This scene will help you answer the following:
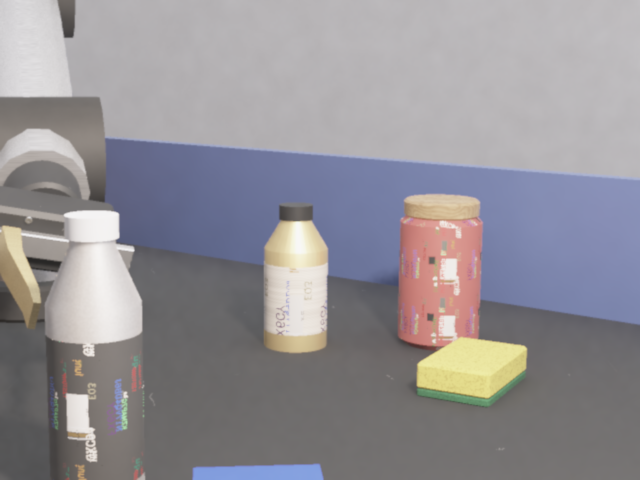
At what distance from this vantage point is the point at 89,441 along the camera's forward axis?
0.614 metres

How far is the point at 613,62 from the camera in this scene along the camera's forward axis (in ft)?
11.703

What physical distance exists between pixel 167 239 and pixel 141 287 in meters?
0.233

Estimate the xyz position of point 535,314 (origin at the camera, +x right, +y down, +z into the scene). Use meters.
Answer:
(0.218, 0.075, 1.110)

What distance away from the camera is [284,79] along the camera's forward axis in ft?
12.940

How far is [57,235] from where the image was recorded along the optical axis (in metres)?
0.767

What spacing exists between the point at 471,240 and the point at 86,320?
1.448ft

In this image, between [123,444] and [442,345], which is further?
[442,345]

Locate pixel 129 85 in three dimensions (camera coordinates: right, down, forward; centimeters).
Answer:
(-71.9, -58.3, 415.0)

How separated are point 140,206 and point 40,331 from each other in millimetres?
462

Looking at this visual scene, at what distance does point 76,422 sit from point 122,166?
896 mm

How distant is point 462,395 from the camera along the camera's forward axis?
826mm

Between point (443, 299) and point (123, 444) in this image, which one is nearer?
point (123, 444)

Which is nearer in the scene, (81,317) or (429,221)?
(81,317)

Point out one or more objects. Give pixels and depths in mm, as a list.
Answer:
- jar (439, 270): 953 mm

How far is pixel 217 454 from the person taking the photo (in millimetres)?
717

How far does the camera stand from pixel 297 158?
1.298 metres

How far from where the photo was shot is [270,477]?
1.899ft
